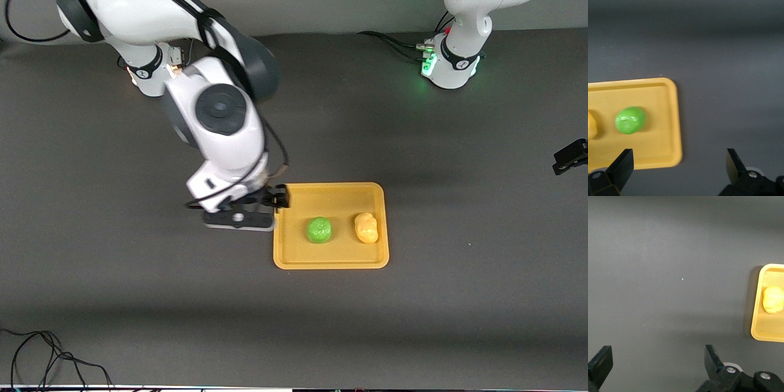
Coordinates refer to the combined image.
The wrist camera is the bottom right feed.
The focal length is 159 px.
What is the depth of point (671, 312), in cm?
56.3
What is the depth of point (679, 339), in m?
0.576
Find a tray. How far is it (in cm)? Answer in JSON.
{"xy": [756, 326], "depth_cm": 55.8}
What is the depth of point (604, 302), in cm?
56.4
